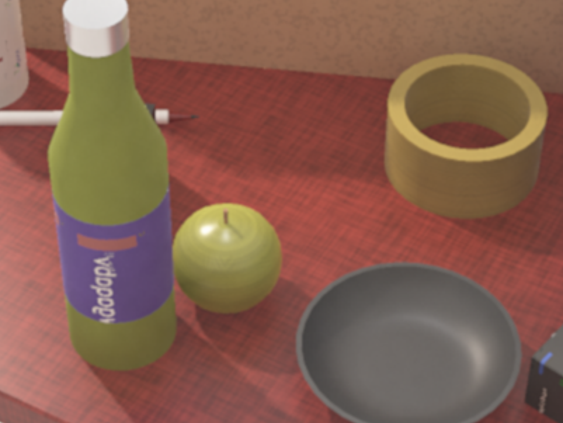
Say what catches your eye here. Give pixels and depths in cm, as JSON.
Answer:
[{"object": "bowl", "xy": [409, 349], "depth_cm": 98.5}]

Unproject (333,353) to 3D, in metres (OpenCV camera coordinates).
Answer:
(0.029, 0.078, 0.979)

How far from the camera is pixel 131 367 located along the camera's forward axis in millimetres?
977

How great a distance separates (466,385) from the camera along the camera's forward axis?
0.97 metres

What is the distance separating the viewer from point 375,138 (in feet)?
3.64

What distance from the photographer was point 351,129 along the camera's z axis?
1115 mm

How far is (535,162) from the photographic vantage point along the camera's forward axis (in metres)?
1.06

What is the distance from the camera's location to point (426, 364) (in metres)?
0.98

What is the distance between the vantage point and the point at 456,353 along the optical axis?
3.224ft

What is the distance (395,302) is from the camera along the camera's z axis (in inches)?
39.47
